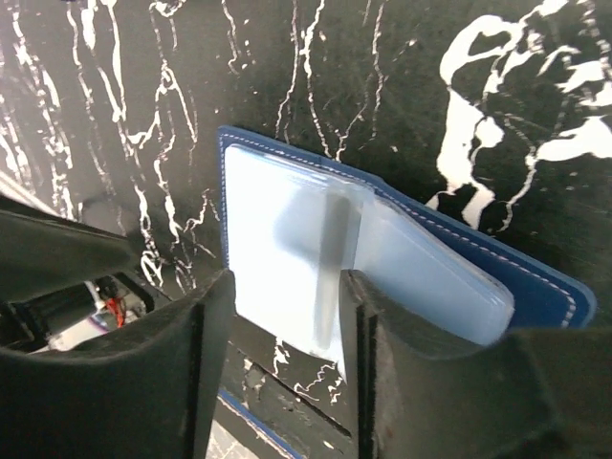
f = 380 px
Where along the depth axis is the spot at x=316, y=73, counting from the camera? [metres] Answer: approx. 0.138 m
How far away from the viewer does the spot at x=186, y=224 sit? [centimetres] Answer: approx. 23.7 cm
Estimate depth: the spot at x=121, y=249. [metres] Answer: approx. 0.182 m
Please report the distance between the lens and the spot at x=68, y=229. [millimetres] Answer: approx. 170 mm
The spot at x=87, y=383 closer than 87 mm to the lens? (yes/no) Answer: yes
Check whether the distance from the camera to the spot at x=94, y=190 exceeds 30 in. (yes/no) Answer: no
